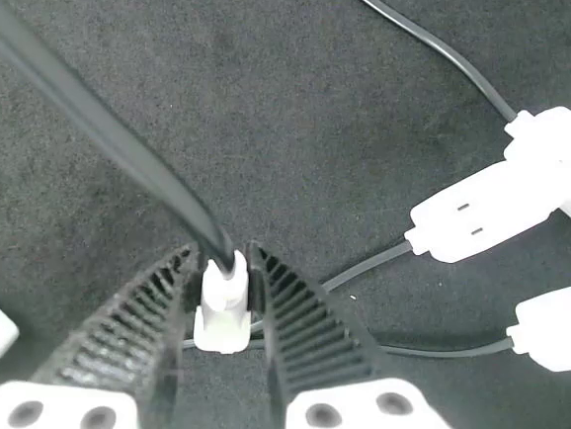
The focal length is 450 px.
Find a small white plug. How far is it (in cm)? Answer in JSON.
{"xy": [222, 309], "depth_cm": 11.5}
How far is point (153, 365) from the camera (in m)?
0.084
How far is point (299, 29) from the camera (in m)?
0.217
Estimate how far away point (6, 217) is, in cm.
23.4
